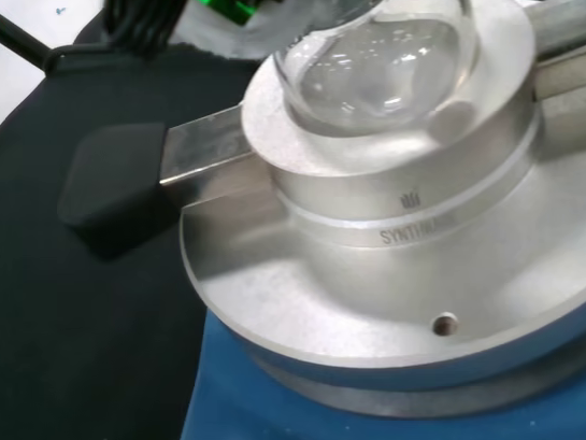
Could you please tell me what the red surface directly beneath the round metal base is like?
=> The surface directly beneath the metal base is actually blue, not red.
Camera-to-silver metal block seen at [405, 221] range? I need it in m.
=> about 0.159 m
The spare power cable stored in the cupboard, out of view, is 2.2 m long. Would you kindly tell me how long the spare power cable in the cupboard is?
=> The spare power cable is 2.2 m long.
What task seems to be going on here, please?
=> Handling a clear, rounded glass vessel
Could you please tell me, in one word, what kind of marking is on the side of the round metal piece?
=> Lettering
